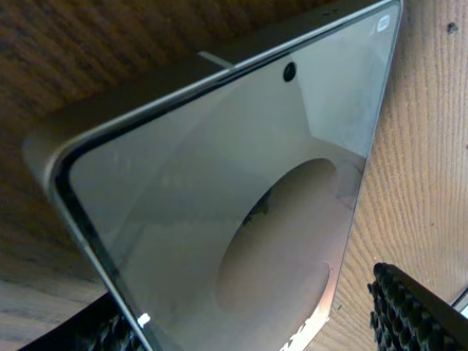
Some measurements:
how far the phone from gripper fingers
about 4.9 centimetres

